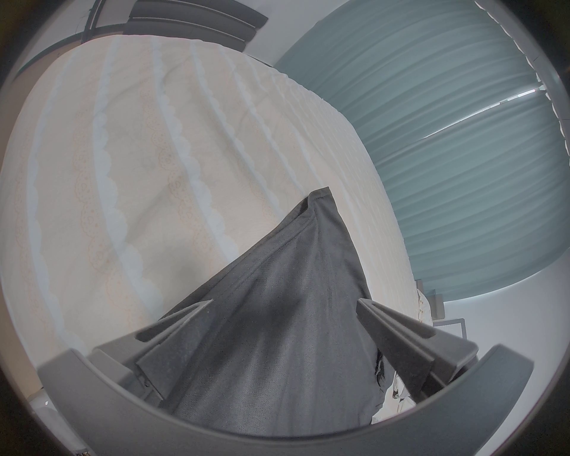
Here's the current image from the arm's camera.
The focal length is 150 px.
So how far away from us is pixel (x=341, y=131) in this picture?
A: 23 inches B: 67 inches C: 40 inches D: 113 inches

A

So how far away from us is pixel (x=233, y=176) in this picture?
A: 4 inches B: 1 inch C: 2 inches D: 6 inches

D

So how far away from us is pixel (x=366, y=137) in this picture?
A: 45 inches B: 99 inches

A

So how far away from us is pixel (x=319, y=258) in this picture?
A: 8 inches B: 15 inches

A

